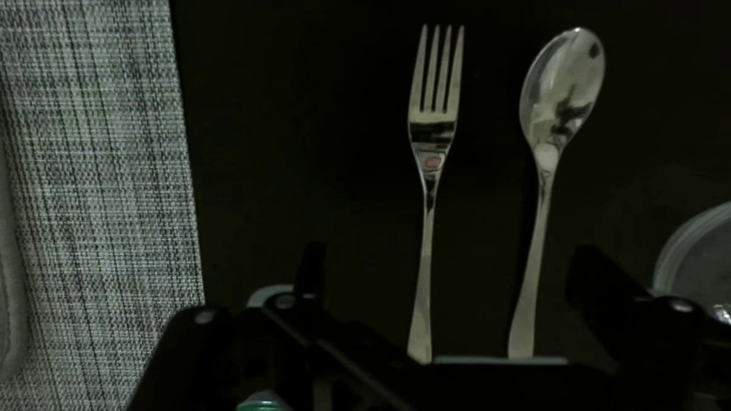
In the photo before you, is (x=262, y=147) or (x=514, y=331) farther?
(x=514, y=331)

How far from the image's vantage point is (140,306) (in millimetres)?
242

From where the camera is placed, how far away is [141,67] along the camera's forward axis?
8.01 inches

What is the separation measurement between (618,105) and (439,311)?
0.13 m

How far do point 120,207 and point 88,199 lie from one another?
0.053ft

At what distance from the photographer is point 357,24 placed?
0.20 m

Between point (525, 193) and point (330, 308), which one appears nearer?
point (525, 193)

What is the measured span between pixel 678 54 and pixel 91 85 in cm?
26.2

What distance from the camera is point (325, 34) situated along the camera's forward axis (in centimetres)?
19.7

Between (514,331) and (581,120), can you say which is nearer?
(581,120)

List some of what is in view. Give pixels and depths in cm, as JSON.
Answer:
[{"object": "spoon", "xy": [561, 88], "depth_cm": 19.1}, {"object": "silver fork", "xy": [433, 127], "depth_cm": 20.6}]

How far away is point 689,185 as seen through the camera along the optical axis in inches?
8.43

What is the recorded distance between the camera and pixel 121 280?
23.7 cm

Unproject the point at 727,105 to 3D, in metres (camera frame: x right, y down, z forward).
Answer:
(0.162, -0.045, 0.202)

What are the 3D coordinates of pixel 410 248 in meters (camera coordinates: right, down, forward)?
(0.023, 0.022, 0.228)

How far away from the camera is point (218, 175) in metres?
0.22

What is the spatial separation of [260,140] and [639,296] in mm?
164

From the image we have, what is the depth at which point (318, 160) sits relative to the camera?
215mm
